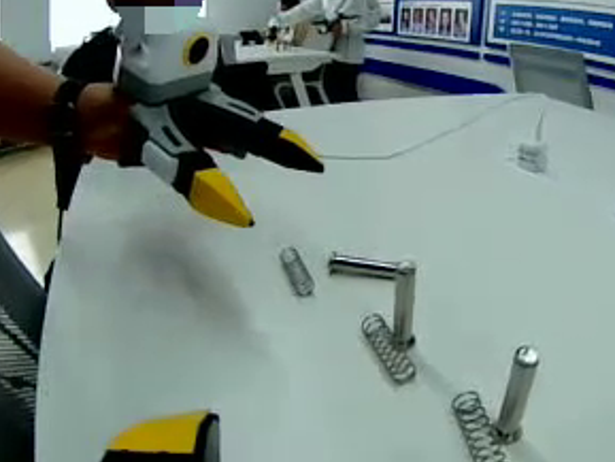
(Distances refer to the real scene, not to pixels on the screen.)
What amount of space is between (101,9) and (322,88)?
2507 mm

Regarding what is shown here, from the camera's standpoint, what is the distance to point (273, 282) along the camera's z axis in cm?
34.6

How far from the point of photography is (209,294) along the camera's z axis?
33.3cm

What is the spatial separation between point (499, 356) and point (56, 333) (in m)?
0.31

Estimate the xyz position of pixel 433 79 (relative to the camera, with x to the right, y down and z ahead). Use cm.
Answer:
(95.2, -119.8, 329.8)

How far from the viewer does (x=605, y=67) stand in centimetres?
186.4

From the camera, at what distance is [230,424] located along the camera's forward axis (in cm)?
22.3

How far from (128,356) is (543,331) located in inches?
10.83

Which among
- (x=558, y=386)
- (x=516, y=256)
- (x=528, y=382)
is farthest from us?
(x=516, y=256)

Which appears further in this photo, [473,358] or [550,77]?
[550,77]

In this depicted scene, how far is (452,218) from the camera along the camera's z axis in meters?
0.43

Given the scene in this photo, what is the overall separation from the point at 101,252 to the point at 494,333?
34.9 cm

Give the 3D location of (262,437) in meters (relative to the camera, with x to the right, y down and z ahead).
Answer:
(-0.028, 0.104, 0.214)

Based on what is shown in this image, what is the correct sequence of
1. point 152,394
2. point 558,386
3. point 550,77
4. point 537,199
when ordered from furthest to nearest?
point 550,77
point 537,199
point 152,394
point 558,386

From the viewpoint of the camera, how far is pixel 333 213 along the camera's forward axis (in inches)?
17.65

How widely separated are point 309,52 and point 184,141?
2.21 meters

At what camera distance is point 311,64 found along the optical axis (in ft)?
7.24

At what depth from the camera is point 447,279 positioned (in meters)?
0.33

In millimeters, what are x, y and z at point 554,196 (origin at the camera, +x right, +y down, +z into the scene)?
(283, -39, 462)

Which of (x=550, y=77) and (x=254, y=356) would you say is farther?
(x=550, y=77)

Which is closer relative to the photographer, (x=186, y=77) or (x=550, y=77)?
(x=186, y=77)

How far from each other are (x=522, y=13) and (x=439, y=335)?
273.7cm

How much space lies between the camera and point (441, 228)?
410mm
